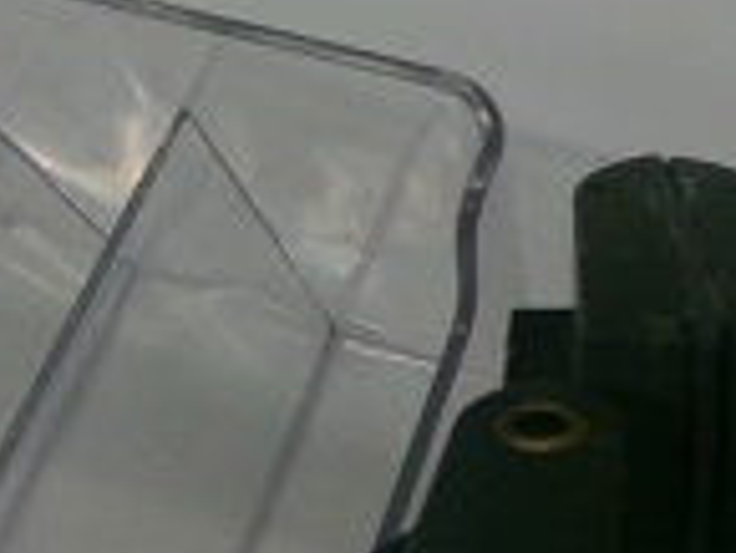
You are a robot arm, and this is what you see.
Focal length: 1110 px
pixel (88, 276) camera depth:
22 cm
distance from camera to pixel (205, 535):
20 cm
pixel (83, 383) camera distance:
22 cm
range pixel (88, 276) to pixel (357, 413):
6 cm
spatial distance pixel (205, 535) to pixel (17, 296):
6 cm
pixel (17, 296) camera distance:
23 cm
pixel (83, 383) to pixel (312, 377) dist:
4 cm
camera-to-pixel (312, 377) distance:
21 cm
